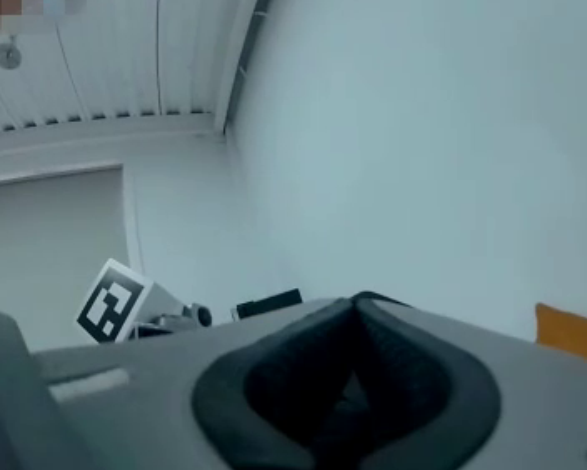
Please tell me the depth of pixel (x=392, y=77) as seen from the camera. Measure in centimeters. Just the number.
62.9
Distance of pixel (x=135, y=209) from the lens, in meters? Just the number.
2.120
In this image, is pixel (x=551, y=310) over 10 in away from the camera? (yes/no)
yes
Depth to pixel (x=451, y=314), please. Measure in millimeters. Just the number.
664
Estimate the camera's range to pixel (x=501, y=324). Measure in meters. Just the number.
0.519
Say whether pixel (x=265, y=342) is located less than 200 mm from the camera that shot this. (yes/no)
yes
